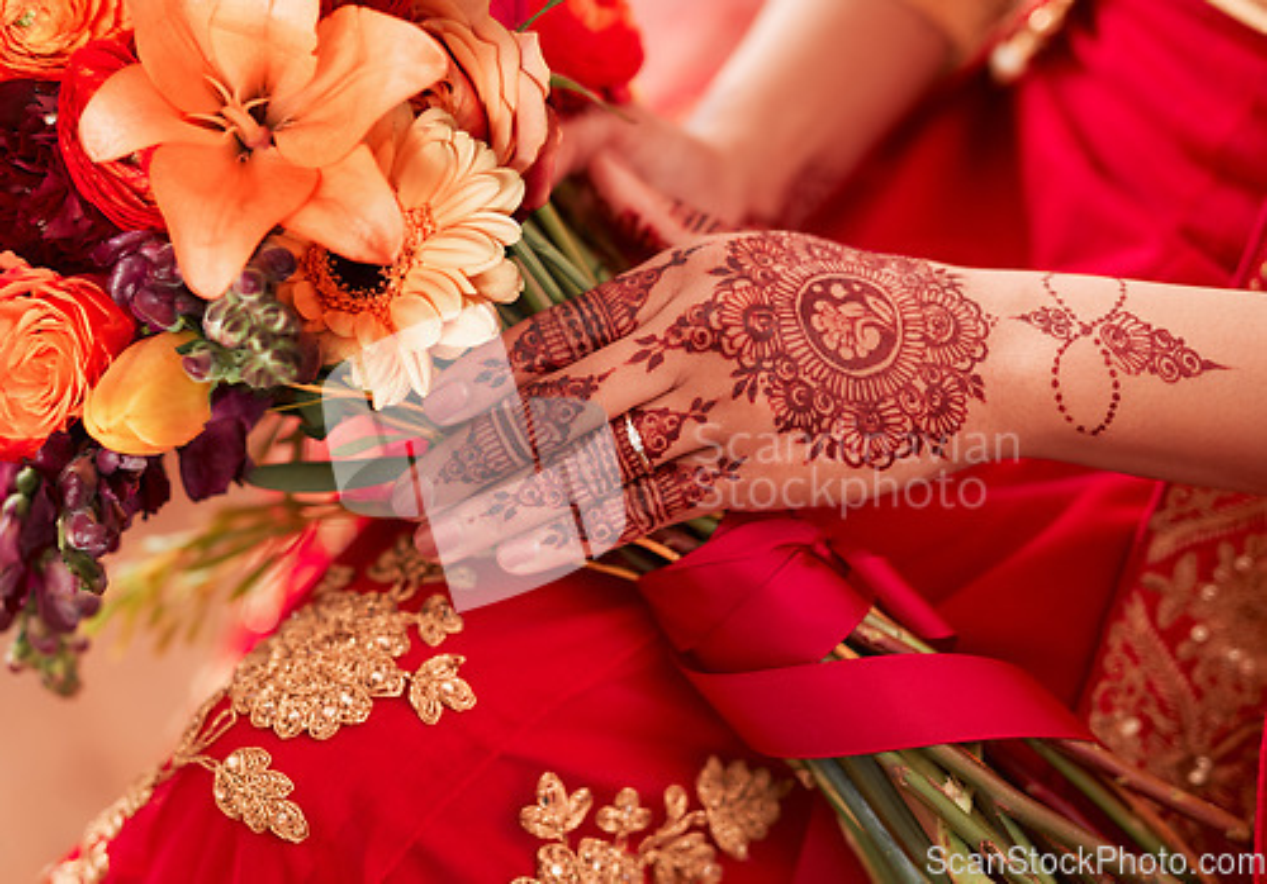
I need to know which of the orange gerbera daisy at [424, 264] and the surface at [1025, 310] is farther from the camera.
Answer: surface at [1025, 310]
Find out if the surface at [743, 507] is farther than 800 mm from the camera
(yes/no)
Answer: No.
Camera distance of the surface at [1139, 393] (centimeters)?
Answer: 43.5
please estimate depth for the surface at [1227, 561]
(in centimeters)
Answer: 49.7
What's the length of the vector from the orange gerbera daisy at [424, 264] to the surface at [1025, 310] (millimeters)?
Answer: 199
